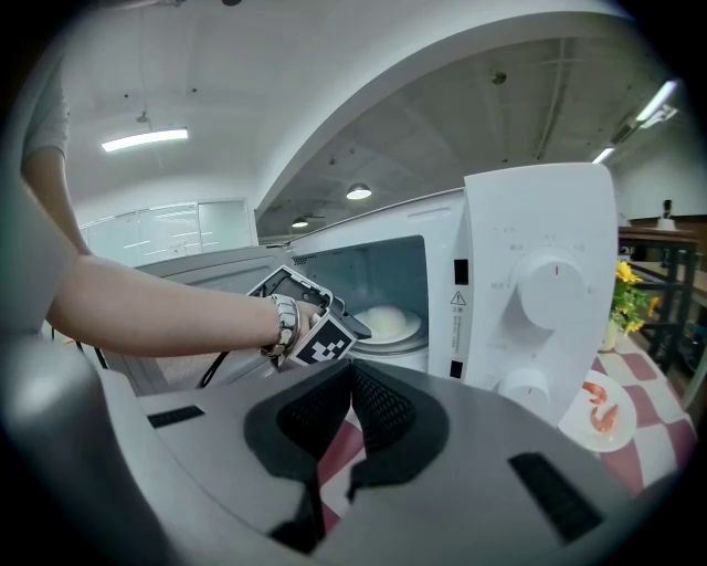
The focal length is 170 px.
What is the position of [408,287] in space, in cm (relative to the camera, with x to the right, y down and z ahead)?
(14.7, 1.6, 45.5)

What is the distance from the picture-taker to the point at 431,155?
11.742 ft

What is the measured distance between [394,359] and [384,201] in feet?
21.830

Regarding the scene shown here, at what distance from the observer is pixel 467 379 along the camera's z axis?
0.110 metres

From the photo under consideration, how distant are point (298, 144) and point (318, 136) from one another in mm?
301

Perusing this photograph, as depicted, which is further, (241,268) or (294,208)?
(294,208)

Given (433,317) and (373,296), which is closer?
(433,317)

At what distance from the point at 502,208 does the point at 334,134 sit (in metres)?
1.809

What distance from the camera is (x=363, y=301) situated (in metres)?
0.510

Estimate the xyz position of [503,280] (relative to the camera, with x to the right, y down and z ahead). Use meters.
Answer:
(0.091, -0.001, 0.084)

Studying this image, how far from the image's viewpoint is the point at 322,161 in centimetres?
317.6

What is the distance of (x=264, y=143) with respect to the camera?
6.863ft

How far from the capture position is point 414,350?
0.794 feet

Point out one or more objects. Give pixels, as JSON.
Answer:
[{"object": "plate", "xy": [411, 326]}]

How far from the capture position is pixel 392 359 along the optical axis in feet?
0.787

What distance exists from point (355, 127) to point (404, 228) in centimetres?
359.9

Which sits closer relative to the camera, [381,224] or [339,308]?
[381,224]

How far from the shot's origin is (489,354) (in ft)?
0.313
